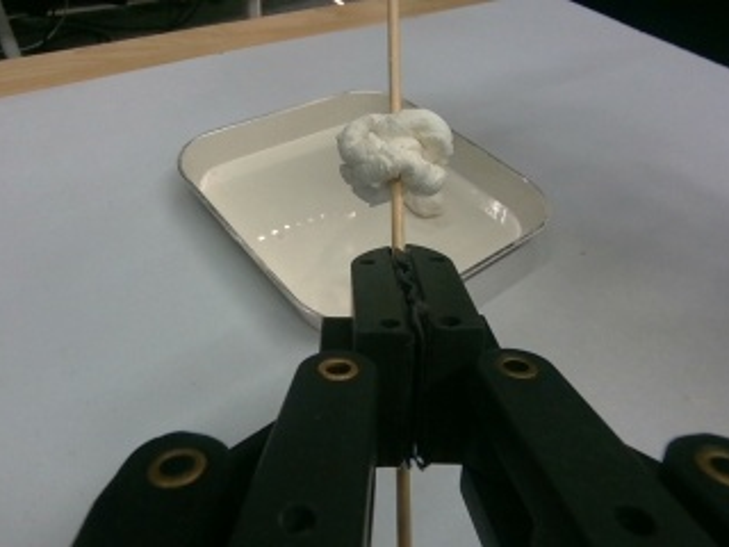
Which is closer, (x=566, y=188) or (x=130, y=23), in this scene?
(x=566, y=188)

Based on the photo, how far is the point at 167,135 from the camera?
11.47 inches

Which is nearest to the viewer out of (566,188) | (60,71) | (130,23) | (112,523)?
(112,523)

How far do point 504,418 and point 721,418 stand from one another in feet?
0.624

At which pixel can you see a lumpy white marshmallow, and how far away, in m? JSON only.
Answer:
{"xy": [397, 160], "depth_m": 0.143}

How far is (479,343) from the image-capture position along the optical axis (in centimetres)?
8.0

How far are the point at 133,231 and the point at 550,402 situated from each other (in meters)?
0.219

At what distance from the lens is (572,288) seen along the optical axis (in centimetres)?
24.2

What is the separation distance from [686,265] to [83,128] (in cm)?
34.7

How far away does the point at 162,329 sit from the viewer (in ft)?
0.653

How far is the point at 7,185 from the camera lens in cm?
24.6

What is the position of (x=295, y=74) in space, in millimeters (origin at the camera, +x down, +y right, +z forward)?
(-146, -51, 361)

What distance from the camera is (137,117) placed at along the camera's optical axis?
300 millimetres

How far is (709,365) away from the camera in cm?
21.9

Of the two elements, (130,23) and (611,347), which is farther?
(130,23)

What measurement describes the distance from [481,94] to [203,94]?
0.200 m

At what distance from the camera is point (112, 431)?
168 millimetres

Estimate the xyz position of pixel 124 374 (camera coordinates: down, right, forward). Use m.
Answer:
(0.038, -0.090, 0.183)

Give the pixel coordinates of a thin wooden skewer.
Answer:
(392, 69)
